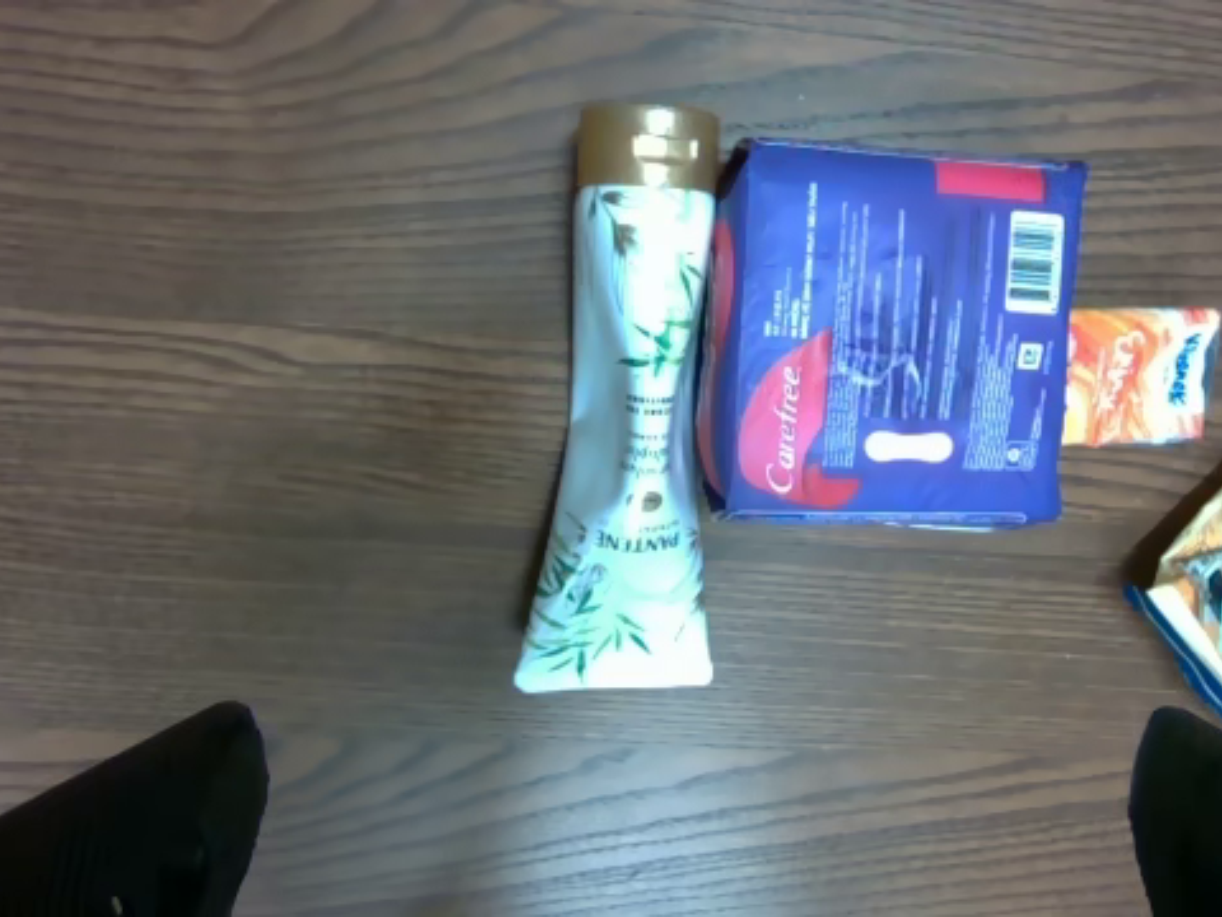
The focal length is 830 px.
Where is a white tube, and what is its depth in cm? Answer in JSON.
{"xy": [625, 436], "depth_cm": 28.0}
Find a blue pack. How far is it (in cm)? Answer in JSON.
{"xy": [892, 332], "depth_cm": 26.7}
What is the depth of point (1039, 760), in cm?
35.9
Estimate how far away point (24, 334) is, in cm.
29.6
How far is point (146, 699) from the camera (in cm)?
32.0
